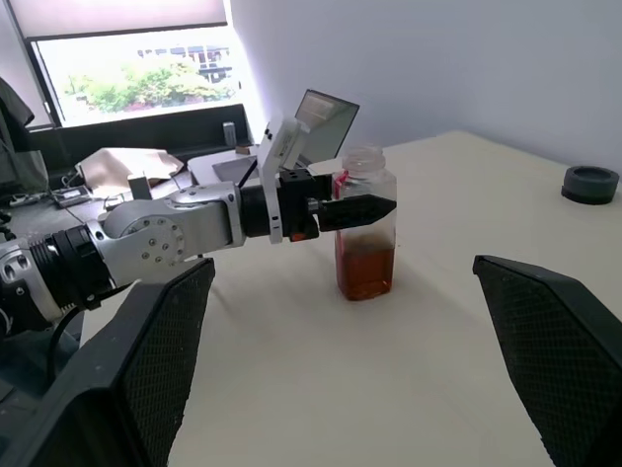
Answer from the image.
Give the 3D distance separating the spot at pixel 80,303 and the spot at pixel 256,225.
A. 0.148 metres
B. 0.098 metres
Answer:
A
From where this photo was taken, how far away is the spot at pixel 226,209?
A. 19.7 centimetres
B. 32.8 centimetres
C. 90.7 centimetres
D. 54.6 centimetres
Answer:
B
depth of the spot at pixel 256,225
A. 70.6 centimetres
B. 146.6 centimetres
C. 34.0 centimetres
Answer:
C
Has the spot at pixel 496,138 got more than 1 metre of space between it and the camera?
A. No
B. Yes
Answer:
A
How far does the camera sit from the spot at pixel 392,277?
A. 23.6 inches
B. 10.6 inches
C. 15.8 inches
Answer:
C
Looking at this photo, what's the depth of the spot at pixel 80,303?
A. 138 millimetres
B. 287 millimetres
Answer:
B
